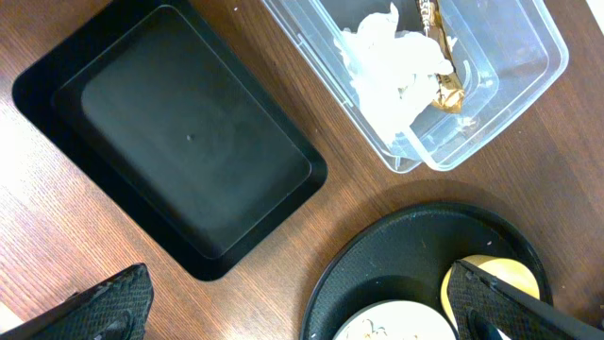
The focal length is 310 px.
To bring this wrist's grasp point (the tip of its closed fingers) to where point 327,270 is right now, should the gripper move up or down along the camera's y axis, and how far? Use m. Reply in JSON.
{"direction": "down", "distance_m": 0.087}

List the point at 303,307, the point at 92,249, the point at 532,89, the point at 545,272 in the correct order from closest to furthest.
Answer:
the point at 532,89 → the point at 92,249 → the point at 303,307 → the point at 545,272

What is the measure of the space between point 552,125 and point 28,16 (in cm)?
64.8

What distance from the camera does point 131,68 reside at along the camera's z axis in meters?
0.329

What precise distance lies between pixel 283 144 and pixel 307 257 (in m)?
0.142

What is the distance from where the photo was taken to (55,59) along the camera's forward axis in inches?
11.60

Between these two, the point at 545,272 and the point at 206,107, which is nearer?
the point at 206,107

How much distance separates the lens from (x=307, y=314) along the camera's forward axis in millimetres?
374

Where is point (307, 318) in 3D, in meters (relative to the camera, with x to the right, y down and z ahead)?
(0.005, 0.182, 0.376)

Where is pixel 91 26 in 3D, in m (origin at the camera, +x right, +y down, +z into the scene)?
(-0.208, -0.142, 0.298)

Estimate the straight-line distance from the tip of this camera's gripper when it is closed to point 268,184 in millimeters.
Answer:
274

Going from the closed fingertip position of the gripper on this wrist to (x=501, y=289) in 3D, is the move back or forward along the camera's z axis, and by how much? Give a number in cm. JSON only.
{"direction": "back", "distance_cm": 2.3}

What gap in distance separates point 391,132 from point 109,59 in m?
0.326

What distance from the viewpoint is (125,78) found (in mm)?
329

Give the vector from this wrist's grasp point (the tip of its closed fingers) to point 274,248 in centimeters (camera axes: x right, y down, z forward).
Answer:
(-3.4, 6.1, 27.8)

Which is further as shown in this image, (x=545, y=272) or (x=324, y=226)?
(x=545, y=272)

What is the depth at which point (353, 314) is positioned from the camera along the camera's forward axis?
0.394m

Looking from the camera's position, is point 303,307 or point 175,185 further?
point 303,307

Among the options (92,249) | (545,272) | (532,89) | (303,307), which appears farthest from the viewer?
(545,272)

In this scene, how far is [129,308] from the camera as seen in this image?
0.083m

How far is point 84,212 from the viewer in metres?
0.334

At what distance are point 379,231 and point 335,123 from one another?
14.9 centimetres

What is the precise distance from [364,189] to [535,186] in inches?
10.09

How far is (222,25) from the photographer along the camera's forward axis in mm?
343

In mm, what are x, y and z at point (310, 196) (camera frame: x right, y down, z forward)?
(8, 29, 351)

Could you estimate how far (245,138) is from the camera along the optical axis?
1.169ft

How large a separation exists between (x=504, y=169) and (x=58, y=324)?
487 millimetres
